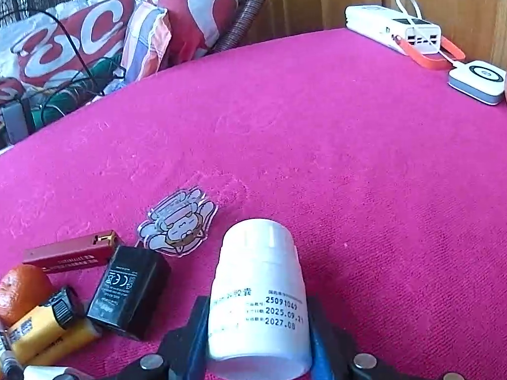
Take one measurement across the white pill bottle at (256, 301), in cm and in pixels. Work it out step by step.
Physical span ~ 3.3 cm
Edge pixels: (210, 301), (306, 301)
Span in the image = 306 - 210 = 96 px
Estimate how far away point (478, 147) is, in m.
0.179
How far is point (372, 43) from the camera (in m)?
0.339
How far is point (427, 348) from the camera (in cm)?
10.8
